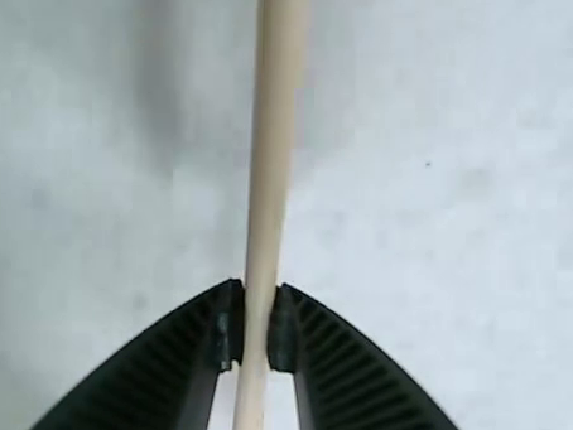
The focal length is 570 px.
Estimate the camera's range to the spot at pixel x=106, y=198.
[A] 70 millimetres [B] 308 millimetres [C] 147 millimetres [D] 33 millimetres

C

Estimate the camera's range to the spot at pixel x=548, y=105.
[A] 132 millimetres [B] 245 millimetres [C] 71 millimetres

A

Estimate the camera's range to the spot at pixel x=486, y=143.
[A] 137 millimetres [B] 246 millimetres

A

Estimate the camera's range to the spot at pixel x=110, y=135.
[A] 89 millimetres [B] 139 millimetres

B

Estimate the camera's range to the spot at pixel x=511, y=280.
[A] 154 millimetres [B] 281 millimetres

A

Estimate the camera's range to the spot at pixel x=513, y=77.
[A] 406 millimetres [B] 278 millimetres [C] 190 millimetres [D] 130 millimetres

D

